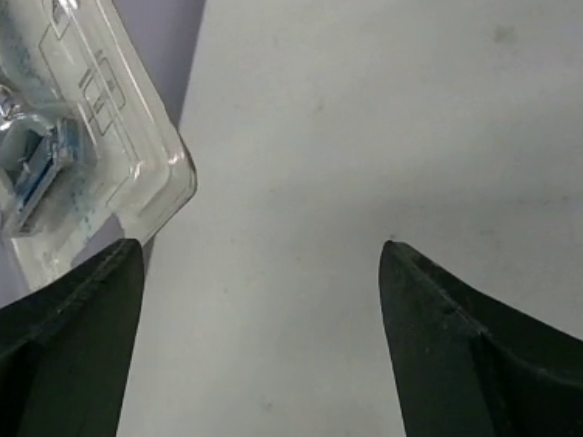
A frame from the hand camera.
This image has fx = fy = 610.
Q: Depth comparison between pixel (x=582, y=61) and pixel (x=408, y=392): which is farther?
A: pixel (x=582, y=61)
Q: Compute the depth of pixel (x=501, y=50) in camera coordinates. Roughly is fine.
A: 432 mm
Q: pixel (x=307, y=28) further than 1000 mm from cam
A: no
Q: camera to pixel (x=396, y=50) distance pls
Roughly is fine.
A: 516 mm
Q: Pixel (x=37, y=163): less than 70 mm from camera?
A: no
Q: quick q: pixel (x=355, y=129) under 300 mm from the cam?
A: no
